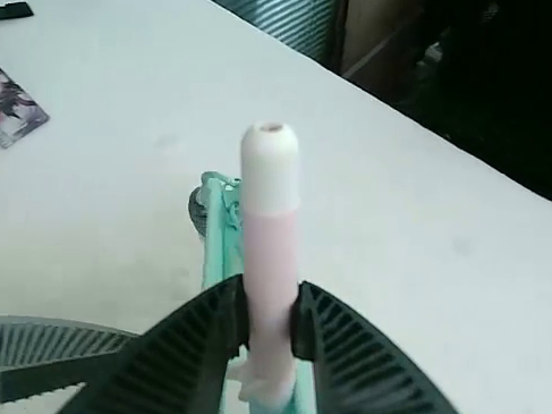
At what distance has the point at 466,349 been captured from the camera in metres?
0.390

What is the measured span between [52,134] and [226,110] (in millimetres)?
167

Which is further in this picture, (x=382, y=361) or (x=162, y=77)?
(x=162, y=77)

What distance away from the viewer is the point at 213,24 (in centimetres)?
62.8

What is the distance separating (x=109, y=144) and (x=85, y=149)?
0.021 metres

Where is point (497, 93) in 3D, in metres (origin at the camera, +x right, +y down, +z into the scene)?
(0.328, -0.168, 0.753)

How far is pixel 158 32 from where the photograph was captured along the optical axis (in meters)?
0.605

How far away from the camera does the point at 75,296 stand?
0.386 metres

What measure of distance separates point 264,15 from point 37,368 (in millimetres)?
1092

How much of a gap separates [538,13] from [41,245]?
620 mm

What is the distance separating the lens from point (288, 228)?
0.125 meters

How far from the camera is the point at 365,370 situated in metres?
0.099

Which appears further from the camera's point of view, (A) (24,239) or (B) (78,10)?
(B) (78,10)

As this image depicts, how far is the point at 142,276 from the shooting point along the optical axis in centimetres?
40.4

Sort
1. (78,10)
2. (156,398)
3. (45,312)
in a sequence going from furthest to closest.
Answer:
(78,10) → (45,312) → (156,398)

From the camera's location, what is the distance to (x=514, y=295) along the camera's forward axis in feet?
1.400

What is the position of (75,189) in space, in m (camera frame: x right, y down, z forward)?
(-0.174, -0.015, 0.450)

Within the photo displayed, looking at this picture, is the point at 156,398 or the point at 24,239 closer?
the point at 156,398

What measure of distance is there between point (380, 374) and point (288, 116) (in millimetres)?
463

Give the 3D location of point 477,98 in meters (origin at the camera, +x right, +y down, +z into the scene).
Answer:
(0.312, -0.168, 0.785)

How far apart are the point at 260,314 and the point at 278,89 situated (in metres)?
0.463

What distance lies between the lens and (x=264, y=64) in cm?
59.3

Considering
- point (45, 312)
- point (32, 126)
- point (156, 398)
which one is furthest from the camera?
point (32, 126)
